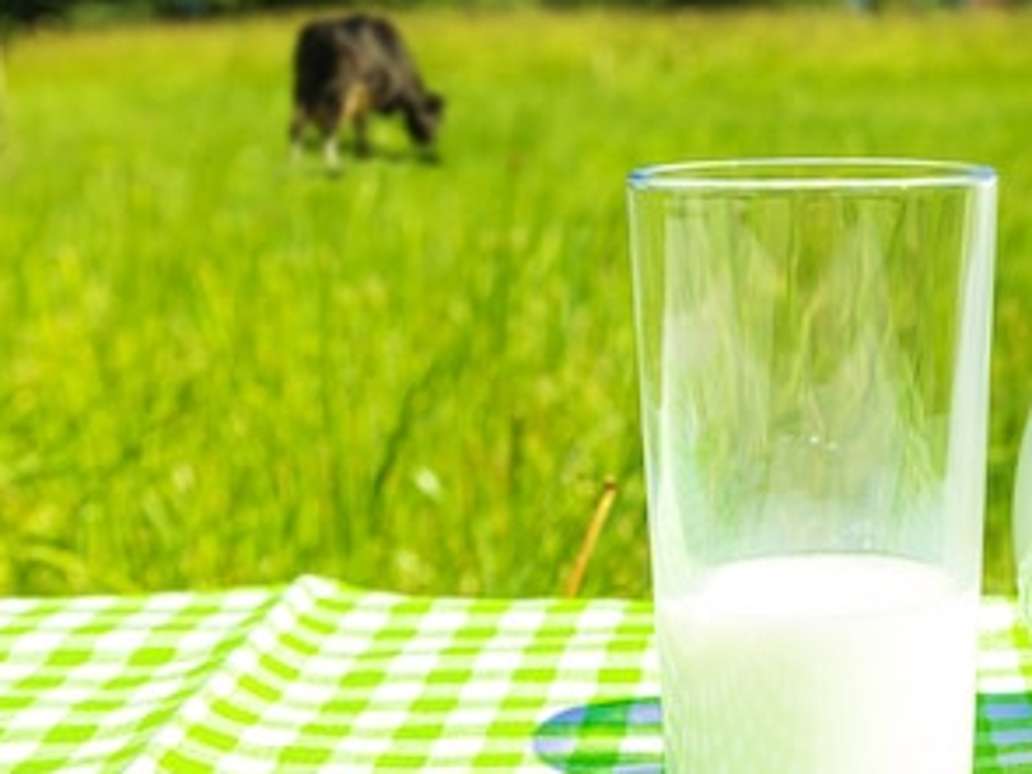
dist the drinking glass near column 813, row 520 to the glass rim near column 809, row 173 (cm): 7.1
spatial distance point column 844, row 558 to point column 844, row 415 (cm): 3.1
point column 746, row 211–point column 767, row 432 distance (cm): 4.6
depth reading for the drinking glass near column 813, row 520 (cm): 61.6
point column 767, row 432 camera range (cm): 60.5
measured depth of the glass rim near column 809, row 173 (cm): 62.3
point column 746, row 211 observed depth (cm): 59.1
